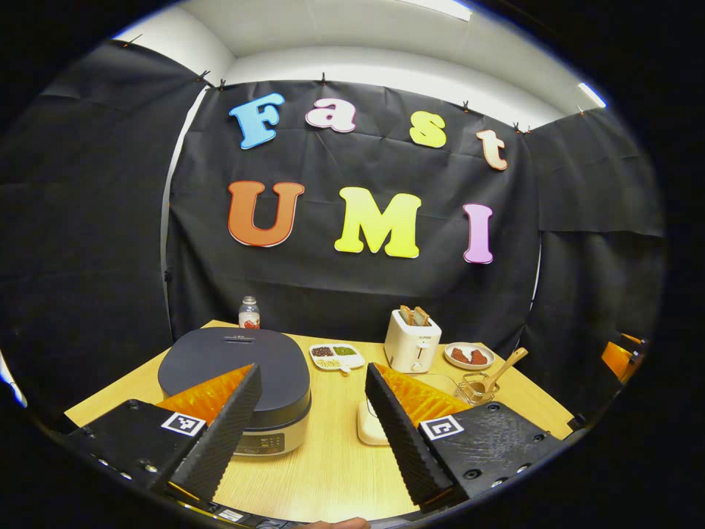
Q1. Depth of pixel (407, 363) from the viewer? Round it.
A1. 56cm

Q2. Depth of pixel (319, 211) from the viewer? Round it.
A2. 84cm

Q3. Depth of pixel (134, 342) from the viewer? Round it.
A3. 58cm

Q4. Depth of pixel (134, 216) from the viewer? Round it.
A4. 57cm

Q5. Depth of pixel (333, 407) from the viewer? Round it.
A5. 41cm

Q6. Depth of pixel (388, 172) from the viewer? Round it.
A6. 85cm

